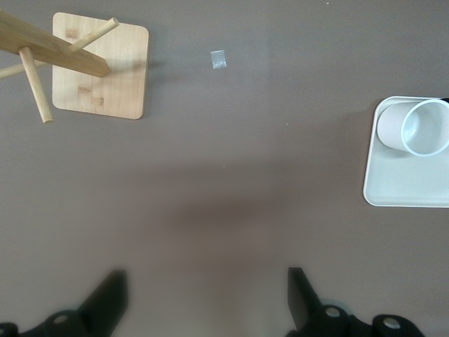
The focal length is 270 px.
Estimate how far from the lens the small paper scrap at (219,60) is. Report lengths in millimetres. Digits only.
488
